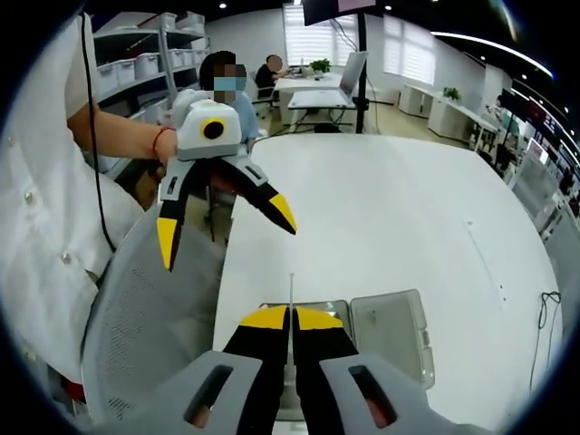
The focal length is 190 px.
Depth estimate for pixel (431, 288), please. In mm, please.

255 millimeters

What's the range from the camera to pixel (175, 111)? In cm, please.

15.5 centimeters

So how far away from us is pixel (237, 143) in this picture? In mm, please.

209 millimeters

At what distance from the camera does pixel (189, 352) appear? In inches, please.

8.7 inches

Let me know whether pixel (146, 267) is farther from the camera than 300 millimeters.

No

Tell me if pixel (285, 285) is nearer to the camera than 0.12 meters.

No

